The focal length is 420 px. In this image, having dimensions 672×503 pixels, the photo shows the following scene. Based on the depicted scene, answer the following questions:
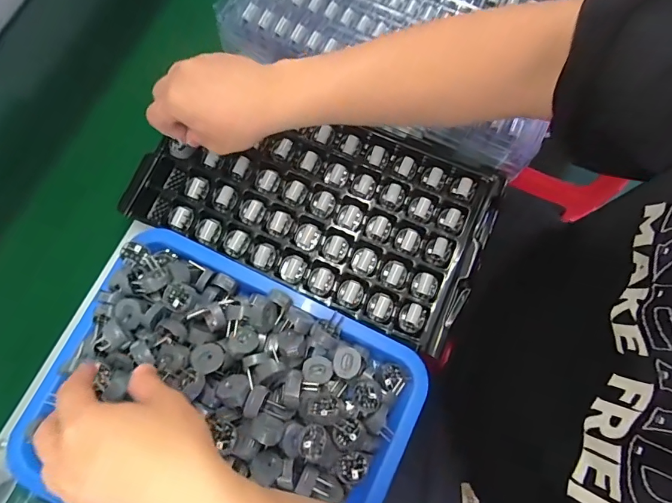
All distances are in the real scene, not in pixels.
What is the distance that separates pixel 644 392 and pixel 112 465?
0.343m

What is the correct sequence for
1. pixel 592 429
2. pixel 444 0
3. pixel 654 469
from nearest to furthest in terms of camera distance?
1. pixel 654 469
2. pixel 592 429
3. pixel 444 0

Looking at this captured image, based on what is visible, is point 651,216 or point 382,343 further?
point 382,343

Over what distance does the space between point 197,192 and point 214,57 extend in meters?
0.136

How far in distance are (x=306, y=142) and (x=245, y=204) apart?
0.094 meters

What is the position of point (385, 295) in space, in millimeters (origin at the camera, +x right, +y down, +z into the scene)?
(51, 45, 432)

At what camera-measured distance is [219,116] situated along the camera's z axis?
37.4 cm

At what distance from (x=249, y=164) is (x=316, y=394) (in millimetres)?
250

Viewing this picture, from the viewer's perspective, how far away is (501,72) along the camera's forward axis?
0.332 m

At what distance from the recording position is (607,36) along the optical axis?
0.952 ft

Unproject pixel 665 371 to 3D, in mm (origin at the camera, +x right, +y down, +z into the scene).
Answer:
(214, 78, 273)

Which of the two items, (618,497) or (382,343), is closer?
(618,497)

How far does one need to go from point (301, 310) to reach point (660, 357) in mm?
280

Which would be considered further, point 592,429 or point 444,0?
point 444,0

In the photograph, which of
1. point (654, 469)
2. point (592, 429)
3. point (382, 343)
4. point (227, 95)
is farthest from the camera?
point (382, 343)

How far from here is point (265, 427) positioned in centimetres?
36.4

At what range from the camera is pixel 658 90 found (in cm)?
27.5

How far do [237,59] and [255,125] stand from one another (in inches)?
2.77

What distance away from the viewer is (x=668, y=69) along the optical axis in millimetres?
263

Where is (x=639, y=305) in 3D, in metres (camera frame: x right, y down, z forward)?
(0.211, 0.037, 0.293)

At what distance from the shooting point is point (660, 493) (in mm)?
237

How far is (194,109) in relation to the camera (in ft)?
1.210

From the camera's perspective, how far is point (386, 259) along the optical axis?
0.436 metres
